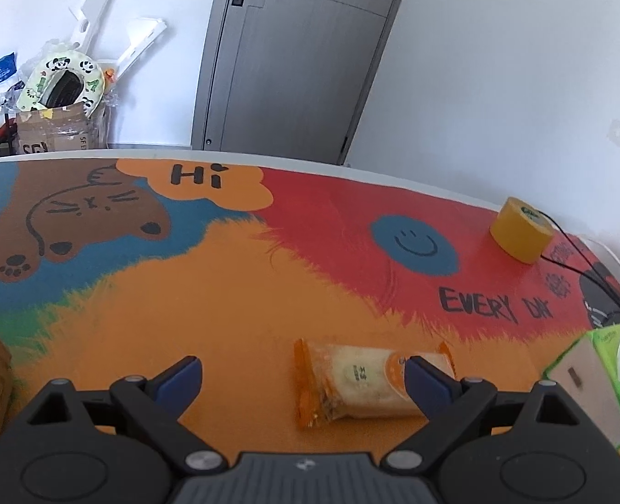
camera-to-surface at <489, 105> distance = 871 mm
the surface at <424, 172> distance to camera = 1192 mm
the surface at <310, 182> z distance from camera = 351 mm
